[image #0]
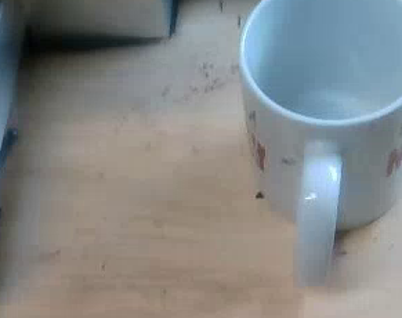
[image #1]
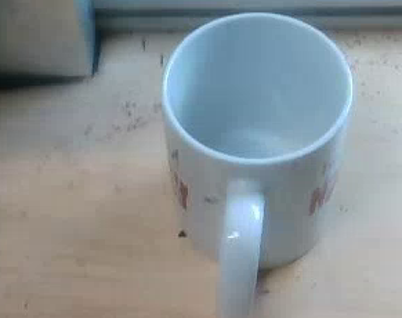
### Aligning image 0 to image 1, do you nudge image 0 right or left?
left

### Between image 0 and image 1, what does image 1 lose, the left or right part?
left

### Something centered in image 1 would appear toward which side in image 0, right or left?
right

